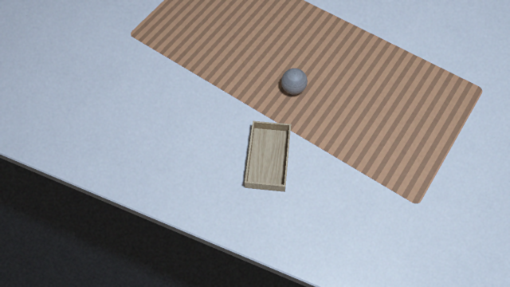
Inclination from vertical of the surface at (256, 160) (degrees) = 90
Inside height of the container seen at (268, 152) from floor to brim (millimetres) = 18
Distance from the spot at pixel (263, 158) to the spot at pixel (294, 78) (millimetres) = 127
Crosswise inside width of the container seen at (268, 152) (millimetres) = 51
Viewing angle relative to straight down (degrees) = 27
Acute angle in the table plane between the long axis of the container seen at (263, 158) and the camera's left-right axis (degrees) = 84
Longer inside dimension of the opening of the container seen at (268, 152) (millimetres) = 92
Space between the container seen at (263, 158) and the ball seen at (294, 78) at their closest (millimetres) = 55
